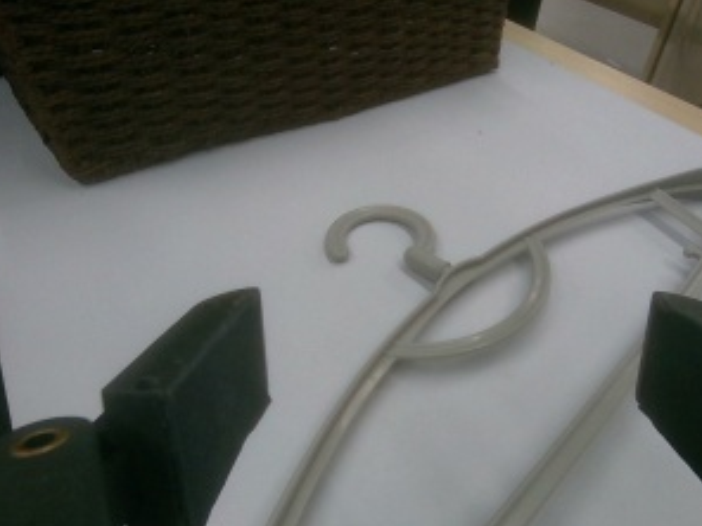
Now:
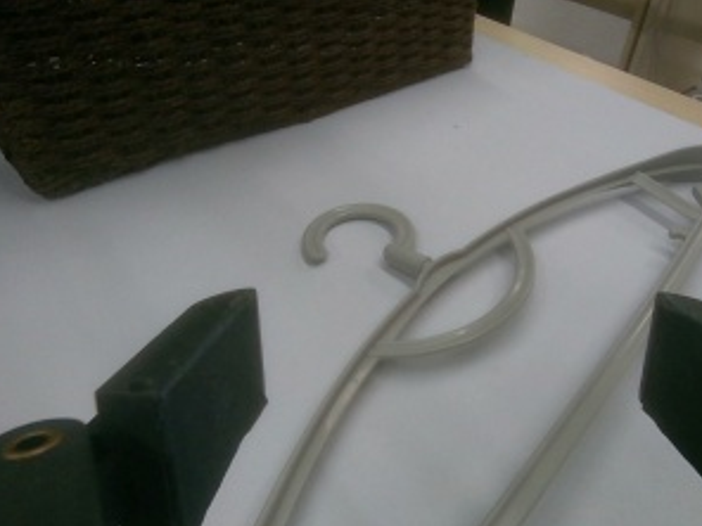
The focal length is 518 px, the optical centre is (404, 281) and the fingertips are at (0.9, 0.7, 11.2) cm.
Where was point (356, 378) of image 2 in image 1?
[373, 377]
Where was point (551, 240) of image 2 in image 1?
[568, 252]
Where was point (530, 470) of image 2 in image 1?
[537, 474]
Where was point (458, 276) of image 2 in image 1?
[476, 282]
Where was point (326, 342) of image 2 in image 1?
[345, 340]
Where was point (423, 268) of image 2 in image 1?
[442, 273]
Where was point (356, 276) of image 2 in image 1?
[377, 276]
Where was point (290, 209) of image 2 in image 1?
[314, 207]
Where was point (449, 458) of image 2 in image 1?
[460, 459]
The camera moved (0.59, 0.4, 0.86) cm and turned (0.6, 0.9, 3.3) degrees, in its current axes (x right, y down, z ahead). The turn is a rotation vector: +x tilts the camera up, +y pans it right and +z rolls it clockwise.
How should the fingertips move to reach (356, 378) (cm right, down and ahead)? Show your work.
Match in image 1: (373, 377)
Lens distortion: small
Without the rotation = (373, 377) rotated by (-0.6, -0.9, -3.3) degrees = (371, 385)
Shift in x = 371 − 356 = 15 px
Pixels from centre = 371 − 404 = -33 px
Depth = (focal length × move right − pixels from centre × move ahead) / shift = (518 × 0.59 − (-33) × 0.86) / 15 = (305.62 − (-28.38)) / 15 = 334 / 15 = 22.3 cm
Right of the camera = (x − centre x) × depth / focal length = (356 − 404) × 22.3 / 518 = -2.1 cm
Down from the camera = (y − centre y) × depth / focal length = (378 − 281) × 22.3 / 518 = 4.2 cm
Offset = (right, down, depth) − fingertips = (-2.1, 4.2, 22.3) − (0.9, 0.7, 11.2) = (-3.0, 3.5, 11.1) cm
If I closed now, would that point be between the fingertips? no
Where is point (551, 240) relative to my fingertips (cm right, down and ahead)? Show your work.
Match in image 1: (568, 252)
Lens distortion: small
Without the rotation = (568, 252) rotated by (-0.6, -0.9, -3.3) degrees = (557, 248)
Shift in y = 248 − 240 = 8 px, too small to triangulate
Estimated depth ≈ 30.8 cm
Right of the camera = (x − centre x) × depth / focal length = (551 − 404) × 30.8 / 518 = 8.7 cm
Down from the camera = (y − centre y) × depth / focal length = (240 − 281) × 30.8 / 518 = -2.4 cm
Offset = (right, down, depth) − fingertips = (8.7, -2.4, 30.8) − (0.9, 0.7, 11.2) = (7.8, -3.1, 19.6) cm
If I closed now, would that point be between the fingertips? no
